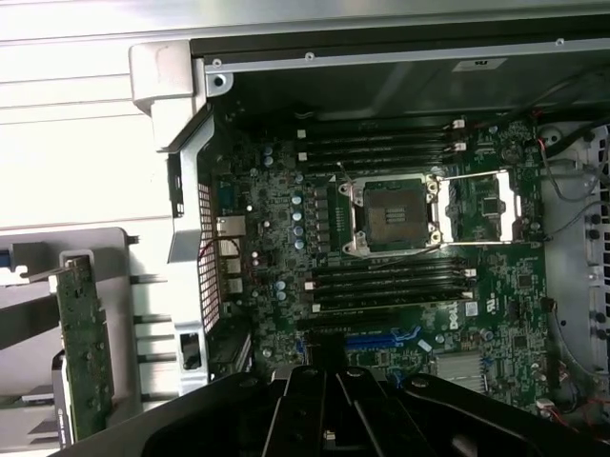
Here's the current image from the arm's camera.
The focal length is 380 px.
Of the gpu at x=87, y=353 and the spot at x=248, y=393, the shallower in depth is the spot at x=248, y=393.
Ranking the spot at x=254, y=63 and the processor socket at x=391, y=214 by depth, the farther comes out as the processor socket at x=391, y=214.
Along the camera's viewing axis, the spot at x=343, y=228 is 35.1 centimeters out.
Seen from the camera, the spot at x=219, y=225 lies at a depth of 32.0 centimeters.
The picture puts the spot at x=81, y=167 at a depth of 36.5 centimeters.
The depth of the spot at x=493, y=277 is 35.6 centimeters.
